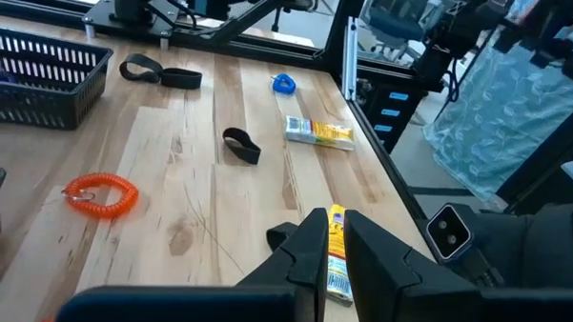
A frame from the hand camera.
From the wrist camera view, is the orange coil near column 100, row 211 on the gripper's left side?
yes
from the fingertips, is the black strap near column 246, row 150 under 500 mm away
yes
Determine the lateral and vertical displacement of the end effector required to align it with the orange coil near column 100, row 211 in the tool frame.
18.3 cm left, 6.1 cm down
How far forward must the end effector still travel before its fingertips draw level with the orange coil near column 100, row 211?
13.2 cm
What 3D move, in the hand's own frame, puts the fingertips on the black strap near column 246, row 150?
8.0 cm left, 4.0 cm down, 24.4 cm forward
